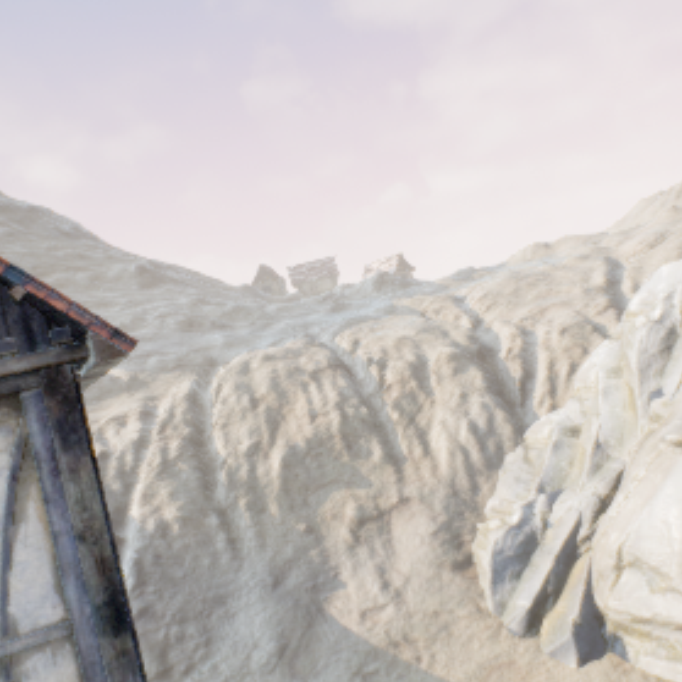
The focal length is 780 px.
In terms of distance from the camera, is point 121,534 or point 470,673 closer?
point 470,673

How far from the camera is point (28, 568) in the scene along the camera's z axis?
5.82 metres

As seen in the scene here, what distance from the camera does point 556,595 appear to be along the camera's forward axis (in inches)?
1059

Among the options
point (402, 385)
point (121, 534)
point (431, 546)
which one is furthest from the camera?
point (402, 385)

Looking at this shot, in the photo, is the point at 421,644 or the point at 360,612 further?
the point at 360,612

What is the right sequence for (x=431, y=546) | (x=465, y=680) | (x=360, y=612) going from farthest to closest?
1. (x=431, y=546)
2. (x=360, y=612)
3. (x=465, y=680)

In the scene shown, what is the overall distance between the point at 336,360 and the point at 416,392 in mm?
8092

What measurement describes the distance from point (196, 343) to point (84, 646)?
57573mm

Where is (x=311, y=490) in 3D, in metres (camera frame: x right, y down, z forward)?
(-1.47, 7.03, 36.73)

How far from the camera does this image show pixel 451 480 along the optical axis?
3547 centimetres

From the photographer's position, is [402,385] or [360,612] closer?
[360,612]

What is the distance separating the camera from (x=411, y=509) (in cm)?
3418

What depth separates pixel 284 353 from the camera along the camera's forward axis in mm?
50723

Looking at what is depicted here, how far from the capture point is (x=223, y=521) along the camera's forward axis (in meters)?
35.3

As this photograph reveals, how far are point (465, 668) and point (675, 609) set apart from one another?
6.59 meters

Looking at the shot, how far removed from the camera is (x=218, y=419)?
43.8 m

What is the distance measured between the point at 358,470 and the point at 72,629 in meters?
32.1

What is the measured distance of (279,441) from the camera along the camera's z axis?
40.3 metres

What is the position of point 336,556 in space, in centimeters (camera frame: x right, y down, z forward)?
(-29, 892, 3247)

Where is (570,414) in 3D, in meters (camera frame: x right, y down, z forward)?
(10.01, 3.27, 35.18)

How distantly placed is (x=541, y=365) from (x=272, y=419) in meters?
14.4

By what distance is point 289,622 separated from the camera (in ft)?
95.1

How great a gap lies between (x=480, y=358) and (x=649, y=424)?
56.2ft
